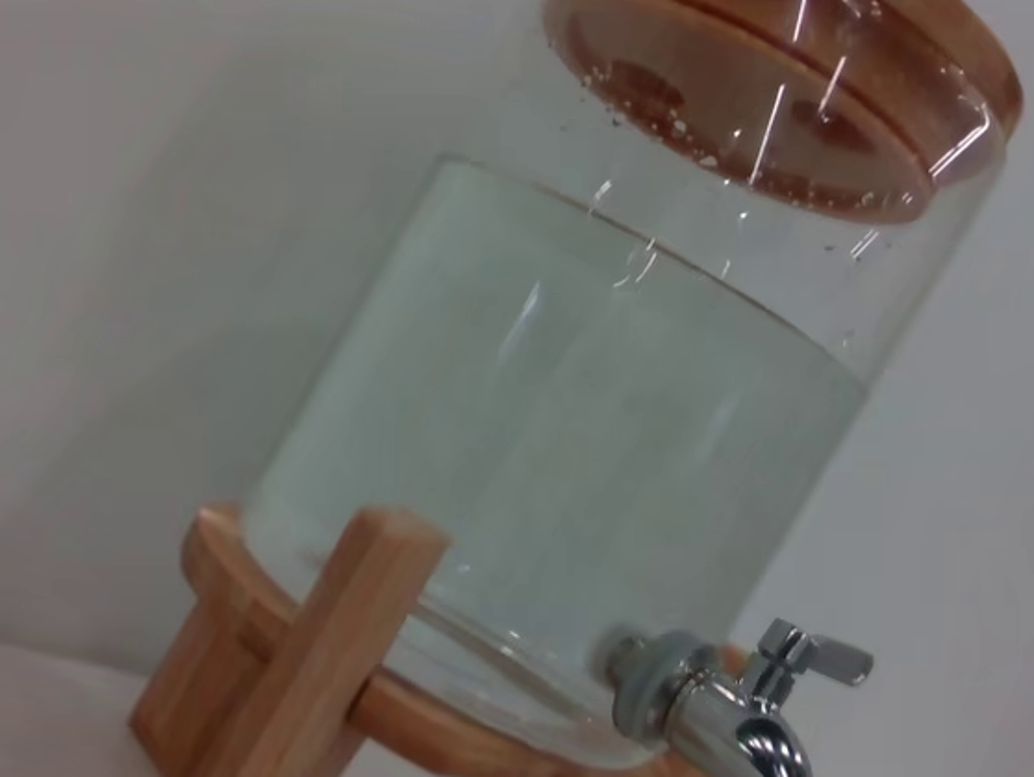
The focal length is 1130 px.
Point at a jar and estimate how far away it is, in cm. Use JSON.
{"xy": [647, 290], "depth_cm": 27.9}
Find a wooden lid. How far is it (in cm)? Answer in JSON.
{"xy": [812, 80], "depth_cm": 28.4}
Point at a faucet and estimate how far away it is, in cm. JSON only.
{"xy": [677, 698], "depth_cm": 28.7}
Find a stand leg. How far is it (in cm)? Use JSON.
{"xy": [286, 753], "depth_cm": 25.1}
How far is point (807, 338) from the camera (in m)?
0.287
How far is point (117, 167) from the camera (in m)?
0.399
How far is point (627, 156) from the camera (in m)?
0.285
